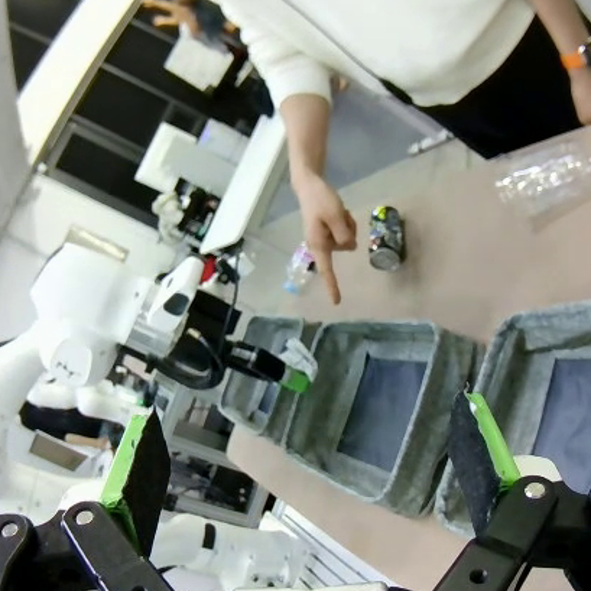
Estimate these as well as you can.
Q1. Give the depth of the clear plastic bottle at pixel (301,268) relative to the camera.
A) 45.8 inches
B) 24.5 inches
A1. A) 45.8 inches

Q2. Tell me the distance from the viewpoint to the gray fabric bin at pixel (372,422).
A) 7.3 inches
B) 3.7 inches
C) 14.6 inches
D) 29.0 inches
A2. D) 29.0 inches

